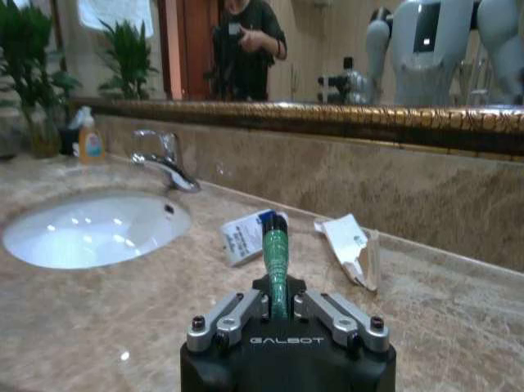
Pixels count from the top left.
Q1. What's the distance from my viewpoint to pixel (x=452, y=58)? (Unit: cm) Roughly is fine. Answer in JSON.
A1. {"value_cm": 102}

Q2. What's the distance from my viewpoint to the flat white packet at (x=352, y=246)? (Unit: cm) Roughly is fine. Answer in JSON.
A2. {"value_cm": 39}

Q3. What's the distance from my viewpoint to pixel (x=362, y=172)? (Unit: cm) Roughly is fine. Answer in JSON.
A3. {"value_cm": 51}

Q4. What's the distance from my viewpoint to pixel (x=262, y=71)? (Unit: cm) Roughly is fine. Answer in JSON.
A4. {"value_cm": 172}

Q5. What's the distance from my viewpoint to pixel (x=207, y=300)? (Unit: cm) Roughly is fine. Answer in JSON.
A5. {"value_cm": 35}

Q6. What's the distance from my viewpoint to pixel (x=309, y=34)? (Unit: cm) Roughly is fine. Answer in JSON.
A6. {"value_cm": 260}

